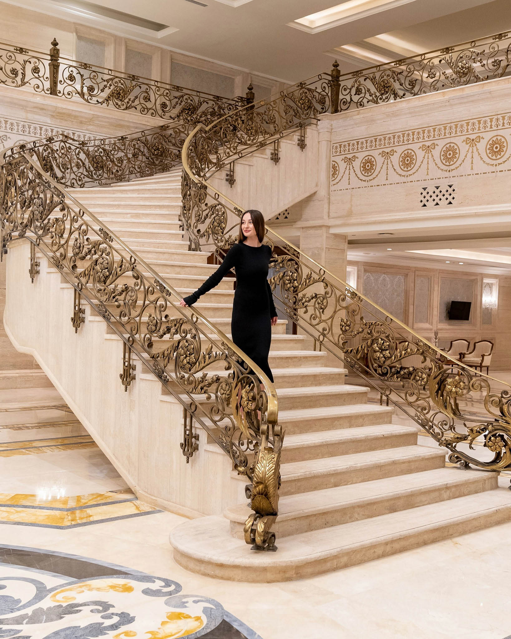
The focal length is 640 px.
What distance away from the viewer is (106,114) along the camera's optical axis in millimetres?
11617

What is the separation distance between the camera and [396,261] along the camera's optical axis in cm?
1698

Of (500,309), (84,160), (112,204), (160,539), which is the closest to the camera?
(160,539)

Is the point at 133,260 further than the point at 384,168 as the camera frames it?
No

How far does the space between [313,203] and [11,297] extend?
5.16 metres

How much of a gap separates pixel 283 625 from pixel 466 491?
7.90 ft

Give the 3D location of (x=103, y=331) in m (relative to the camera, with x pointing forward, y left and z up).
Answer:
(5.12, 1.22, -0.10)

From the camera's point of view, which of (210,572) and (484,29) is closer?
(210,572)

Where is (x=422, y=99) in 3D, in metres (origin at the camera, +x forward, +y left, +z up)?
(8.95, -2.33, 3.06)

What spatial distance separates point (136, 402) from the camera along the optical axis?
4785 millimetres

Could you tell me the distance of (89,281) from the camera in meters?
5.53

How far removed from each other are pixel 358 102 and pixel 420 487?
7097mm

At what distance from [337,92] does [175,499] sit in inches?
302

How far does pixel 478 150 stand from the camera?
8.54 metres

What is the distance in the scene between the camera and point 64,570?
3.42 metres

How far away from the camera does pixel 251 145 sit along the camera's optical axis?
957 cm

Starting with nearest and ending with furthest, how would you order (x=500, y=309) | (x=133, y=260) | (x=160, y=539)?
(x=160, y=539) < (x=133, y=260) < (x=500, y=309)

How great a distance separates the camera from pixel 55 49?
37.4 ft

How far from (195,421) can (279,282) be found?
2123 mm

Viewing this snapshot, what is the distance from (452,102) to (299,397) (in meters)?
5.59

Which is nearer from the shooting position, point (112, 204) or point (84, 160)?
point (112, 204)

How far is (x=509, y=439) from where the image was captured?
5098 mm

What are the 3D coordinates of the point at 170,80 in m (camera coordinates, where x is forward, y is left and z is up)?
(14.02, 1.86, 5.21)
